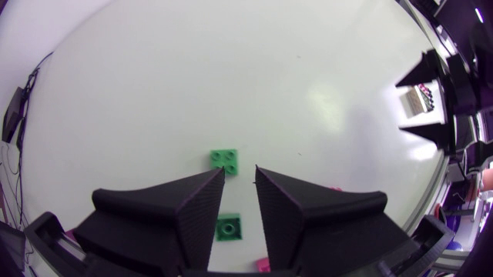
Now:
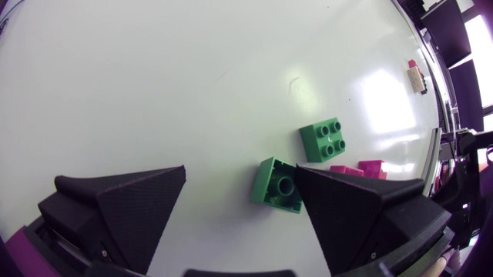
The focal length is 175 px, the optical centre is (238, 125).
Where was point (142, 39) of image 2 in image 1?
[147, 127]
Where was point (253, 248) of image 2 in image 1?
[211, 252]
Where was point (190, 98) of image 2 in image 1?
[175, 166]
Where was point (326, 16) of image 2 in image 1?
[292, 71]
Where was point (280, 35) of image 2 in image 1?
[237, 111]
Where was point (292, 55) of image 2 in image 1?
[244, 127]
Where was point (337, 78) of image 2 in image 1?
[288, 137]
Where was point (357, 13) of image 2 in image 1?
[340, 47]
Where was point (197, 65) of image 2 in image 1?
[178, 145]
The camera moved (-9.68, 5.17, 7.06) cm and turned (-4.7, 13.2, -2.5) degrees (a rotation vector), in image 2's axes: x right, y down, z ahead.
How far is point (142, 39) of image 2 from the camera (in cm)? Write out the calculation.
In image 1: (147, 127)
Lens distortion: too large to triangulate
Estimated depth ≈ 12.0 cm
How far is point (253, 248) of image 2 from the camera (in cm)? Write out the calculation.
In image 1: (211, 252)
Lens distortion: too large to triangulate
Estimated depth ≈ 11.4 cm
